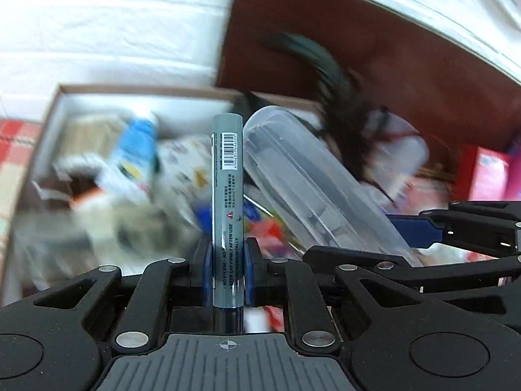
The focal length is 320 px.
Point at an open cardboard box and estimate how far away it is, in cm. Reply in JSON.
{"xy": [55, 106], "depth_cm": 29.7}
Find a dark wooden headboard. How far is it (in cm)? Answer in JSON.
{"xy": [382, 45], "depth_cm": 30.0}
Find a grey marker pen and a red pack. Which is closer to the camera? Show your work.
Grey marker pen: at (226, 198), depth ≈ 14.9 cm
Red pack: at (486, 174), depth ≈ 37.9 cm
Comparison: 14.9 < 37.9
Answer: grey marker pen
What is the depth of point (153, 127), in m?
0.33
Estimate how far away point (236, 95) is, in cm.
34.0
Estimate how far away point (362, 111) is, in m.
0.32
